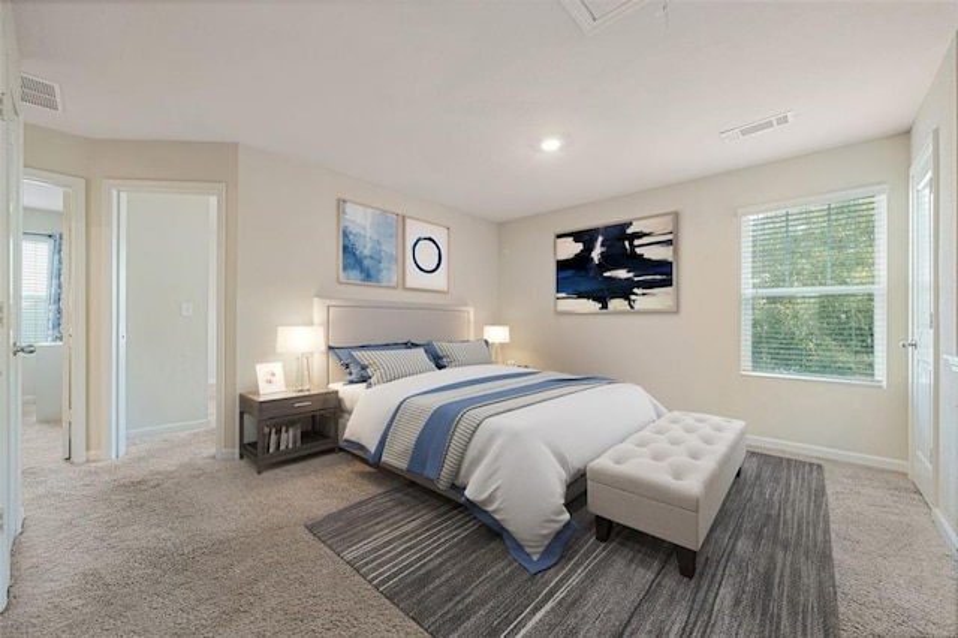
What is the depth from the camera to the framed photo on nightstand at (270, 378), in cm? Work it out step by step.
Opposite edges: (270, 362), (270, 394)
Physical size across the view ≈ 25.5 cm
Size in the image = 394 - 362 = 32 px
Focal length ≈ 400 px
Distance = focal length · physical size / size in the image = 400 · 25.5 / 32 = 318.8 cm
